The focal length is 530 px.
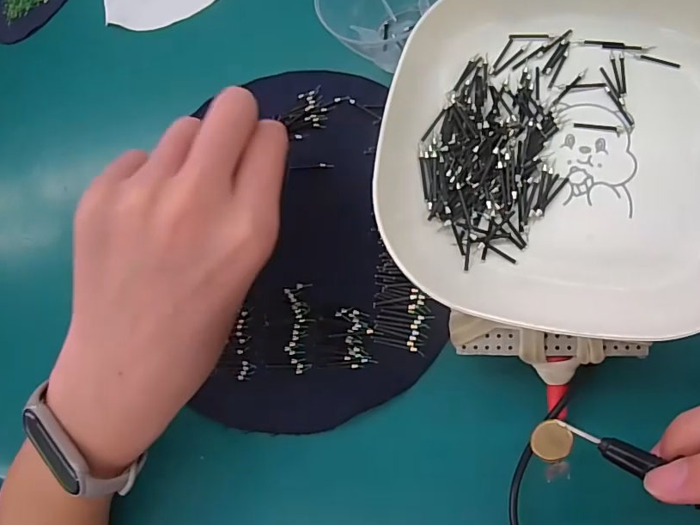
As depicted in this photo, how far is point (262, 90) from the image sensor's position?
282mm

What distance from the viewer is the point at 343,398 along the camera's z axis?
0.239m

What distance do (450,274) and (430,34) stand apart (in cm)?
9.7

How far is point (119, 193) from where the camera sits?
18.3 cm

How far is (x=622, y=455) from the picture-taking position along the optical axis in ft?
0.435

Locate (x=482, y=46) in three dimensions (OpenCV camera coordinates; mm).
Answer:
(54, -94, 210)

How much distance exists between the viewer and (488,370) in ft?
0.728

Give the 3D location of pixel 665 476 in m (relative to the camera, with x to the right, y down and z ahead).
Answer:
(0.084, 0.059, 0.117)

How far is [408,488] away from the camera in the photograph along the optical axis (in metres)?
0.224

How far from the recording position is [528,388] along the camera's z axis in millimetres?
215

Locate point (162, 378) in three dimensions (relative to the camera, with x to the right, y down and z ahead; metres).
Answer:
(-0.076, 0.044, 0.198)

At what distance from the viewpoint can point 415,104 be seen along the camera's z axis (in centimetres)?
20.2

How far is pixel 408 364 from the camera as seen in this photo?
0.759 feet
